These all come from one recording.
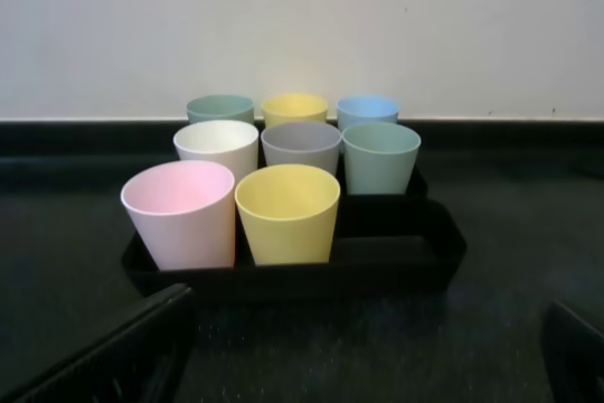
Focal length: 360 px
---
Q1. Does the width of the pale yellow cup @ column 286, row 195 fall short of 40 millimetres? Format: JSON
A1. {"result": false}

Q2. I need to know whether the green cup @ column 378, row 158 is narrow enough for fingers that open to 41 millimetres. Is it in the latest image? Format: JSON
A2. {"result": false}

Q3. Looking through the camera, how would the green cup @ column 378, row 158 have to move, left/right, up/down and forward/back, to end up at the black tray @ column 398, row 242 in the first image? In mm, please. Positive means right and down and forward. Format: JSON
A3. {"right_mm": 21, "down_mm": 77, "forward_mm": 27}

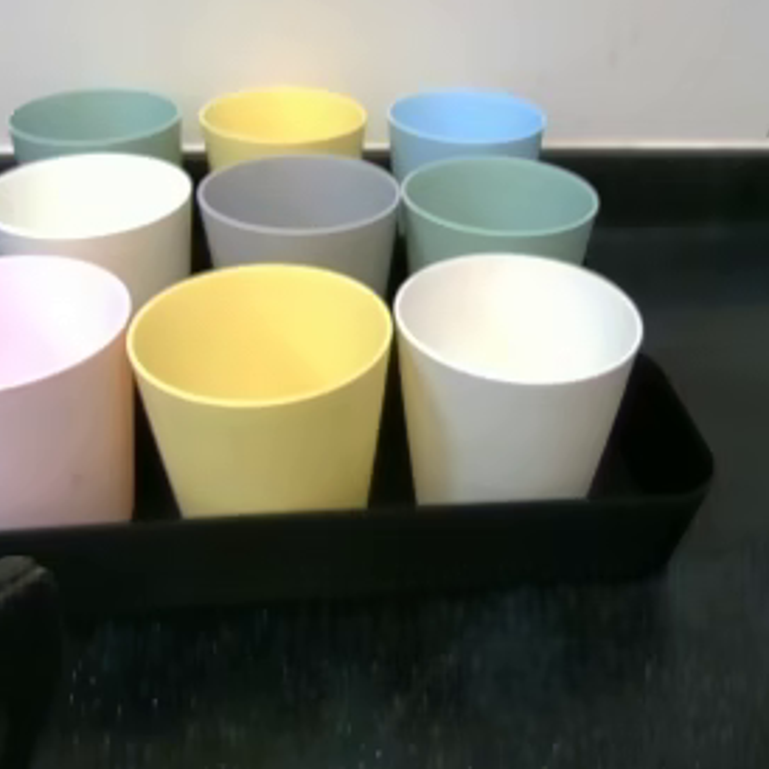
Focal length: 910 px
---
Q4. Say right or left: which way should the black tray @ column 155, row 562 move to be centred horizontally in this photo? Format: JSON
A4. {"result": "right"}

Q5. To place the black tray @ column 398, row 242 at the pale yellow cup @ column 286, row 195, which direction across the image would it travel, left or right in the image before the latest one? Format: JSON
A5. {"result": "left"}

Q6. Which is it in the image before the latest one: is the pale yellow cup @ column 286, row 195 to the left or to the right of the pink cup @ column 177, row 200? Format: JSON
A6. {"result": "right"}

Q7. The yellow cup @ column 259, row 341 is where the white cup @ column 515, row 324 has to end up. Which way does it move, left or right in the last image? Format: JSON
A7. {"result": "left"}

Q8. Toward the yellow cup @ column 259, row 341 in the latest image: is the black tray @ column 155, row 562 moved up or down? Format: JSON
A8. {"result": "up"}

